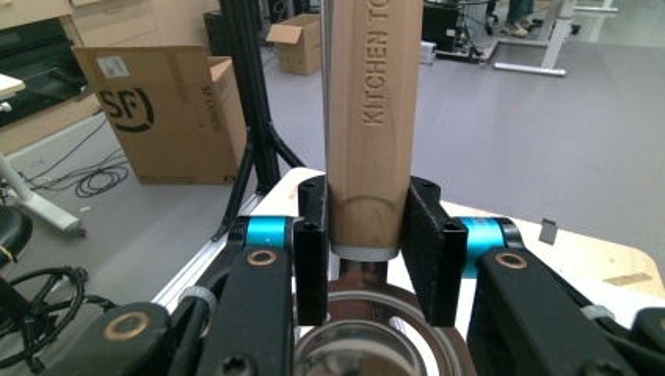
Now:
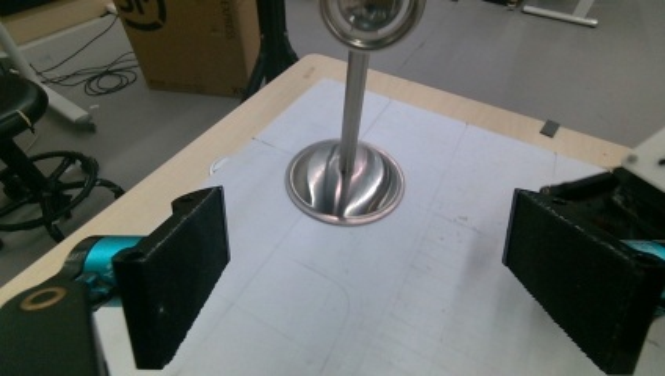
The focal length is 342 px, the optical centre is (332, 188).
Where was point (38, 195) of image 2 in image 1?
[20, 322]
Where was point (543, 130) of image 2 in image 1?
[542, 237]
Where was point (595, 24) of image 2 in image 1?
[563, 73]
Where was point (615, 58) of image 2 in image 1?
[589, 105]
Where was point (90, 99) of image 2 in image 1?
[81, 201]
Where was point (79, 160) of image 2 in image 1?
[66, 275]
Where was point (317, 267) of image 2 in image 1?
out of view
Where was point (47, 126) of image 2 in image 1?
[36, 235]
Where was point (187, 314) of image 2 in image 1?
on the gripper
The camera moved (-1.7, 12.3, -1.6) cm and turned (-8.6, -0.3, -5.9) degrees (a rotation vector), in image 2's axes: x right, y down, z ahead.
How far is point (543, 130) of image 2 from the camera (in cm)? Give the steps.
Match in image 1: (542, 237)
Lens distortion: small
With the camera's turn undone = (542, 237) rotated by (8.6, 0.3, 5.9) degrees = (538, 207)
Shift in y = 207 − 130 = 77 px
Pixels from centre = 207 − 188 = 19 px
Depth = (focal length × move down − pixels from centre × move ahead) ÷ shift = (342 × 12.3 − 19 × (-1.6)) ÷ 77 = (4206.6 − (-30.4)) ÷ 77 = 4237 ÷ 77 = 55.0 cm
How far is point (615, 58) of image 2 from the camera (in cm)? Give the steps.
Match in image 1: (589, 105)
Lens distortion: small
With the camera's turn undone = (589, 105) rotated by (8.6, 0.3, 5.9) degrees = (613, 77)
Shift in y = 77 − 58 = 19 px
Pixels from centre = 77 − 188 = -111 px
Depth = (focal length × move down − pixels from centre × move ahead) ÷ shift = (342 × 12.3 − (-111) × (-1.6)) ÷ 19 = (4206.6 − 177.6) ÷ 19 = 4029 ÷ 19 = 212.1 cm
